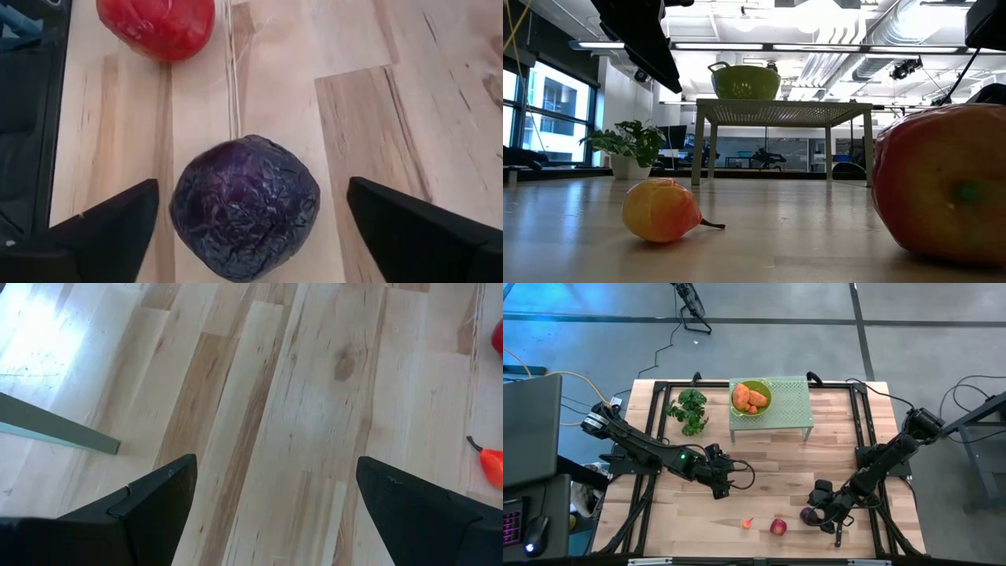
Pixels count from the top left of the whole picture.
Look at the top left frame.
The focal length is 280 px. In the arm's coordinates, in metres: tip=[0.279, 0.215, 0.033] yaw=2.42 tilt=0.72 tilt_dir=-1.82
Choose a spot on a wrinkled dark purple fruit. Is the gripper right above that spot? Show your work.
Wrinkled dark purple fruit: pixel (244, 206)
Spot straight below the gripper: (260, 188)
Gap right in the picture ≈ -0.003 m
Gap up in the picture ≈ -0.008 m
Picture right, in the arm's axes = (cos(yaw), sin(yaw)) = (cos(2.42), sin(2.42)) = (-0.751, 0.661)
Picture up, in the arm's axes = (-sin(yaw), cos(yaw)) = (-0.661, -0.751)
Move = gap right * picture right + gap up * picture up = -0.003 * (-0.751, 0.661) + (-0.008) * (-0.661, -0.751) = (0.008, 0.004) m
Target = tip + move = (0.279, 0.215) + (0.008, 0.004) = (0.287, 0.219) m
Length of the move = sqrt(0.008^2 + 0.004^2) = 0.009 m
Lined up (within 0.02 m)? 0.009 < 0.02, so yes
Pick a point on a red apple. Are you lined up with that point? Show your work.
Red apple: pixel (156, 16)
Spot straight below the gripper: (260, 188)
Gap right in the picture ≈ -0.049 m
Gap up in the picture ≈ 0.086 m
Picture right, in the arm's axes = (cos(yaw), sin(yaw)) = (cos(2.42), sin(2.42)) = (-0.751, 0.661)
Picture up, in the arm's axes = (-sin(yaw), cos(yaw)) = (-0.661, -0.751)
Move = gap right * picture right + gap up * picture up = -0.049 * (-0.751, 0.661) + 0.086 * (-0.661, -0.751) = (-0.020, -0.097) m
Target = tip + move = (0.279, 0.215) + (-0.020, -0.097) = (0.259, 0.118) m
Length of the move = sqrt((-0.020)^2 + (-0.097)^2) = 0.099 m
Lined up (within 0.02 m)? 0.099 >= 0.02, so no
